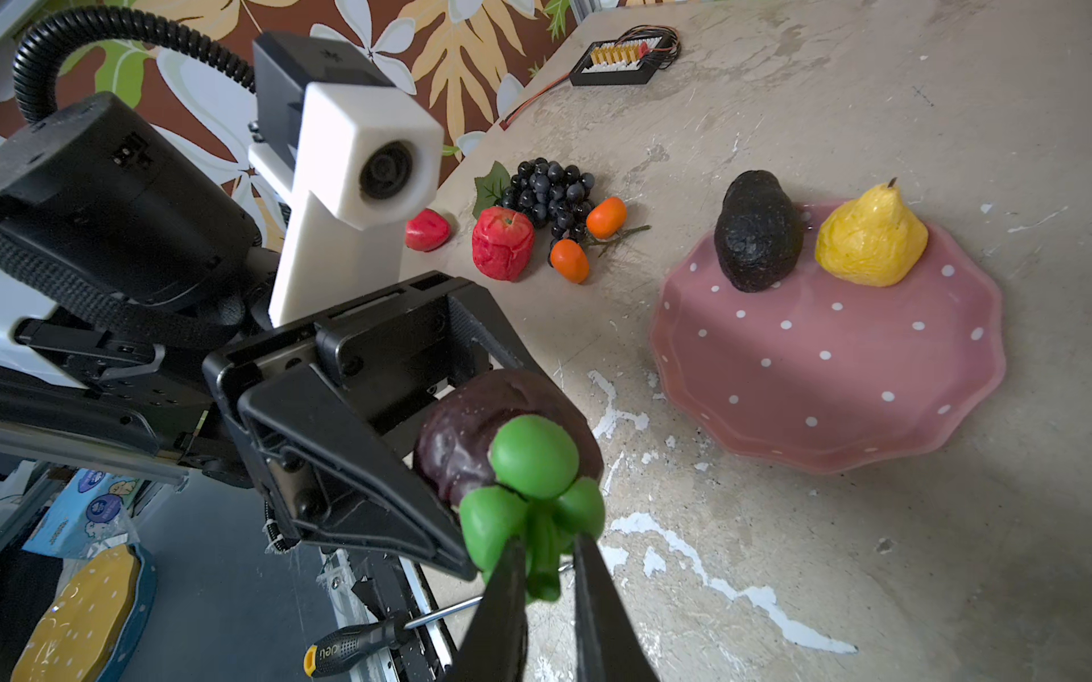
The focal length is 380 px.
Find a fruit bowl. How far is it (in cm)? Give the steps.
Location: (828, 375)
Edge pixels: (801, 205), (857, 465)
Span in the image = √((857 - 801)² + (465 - 205)²) = 266 px
Real span ≈ 18.6 cm
Distance from the camera = focal length · real span / span in the image = 380 · 18.6 / 266 = 26.6 cm
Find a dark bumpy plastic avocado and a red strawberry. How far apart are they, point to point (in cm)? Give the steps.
Dark bumpy plastic avocado: pixel (760, 225), depth ≈ 26.2 cm
Red strawberry: pixel (502, 240), depth ≈ 40.1 cm
Gap across the image ≈ 19.3 cm
Depth gap = 40.1 - 26.2 = 13.9 cm
Distance = √(gap across the image² + depth gap²) = √(19.3² + 13.9²) = 23.8 cm
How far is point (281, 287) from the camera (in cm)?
13.2
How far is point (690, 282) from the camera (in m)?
0.326
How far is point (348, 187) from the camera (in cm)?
10.4
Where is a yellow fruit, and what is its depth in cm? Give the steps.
Location: (873, 235)
Edge pixels: (845, 204), (897, 282)
Span in the image = √((897 - 845)² + (282 - 204)²) = 94 px
Real span ≈ 5.6 cm
Distance from the camera = focal length · real span / span in the image = 380 · 5.6 / 94 = 22.6 cm
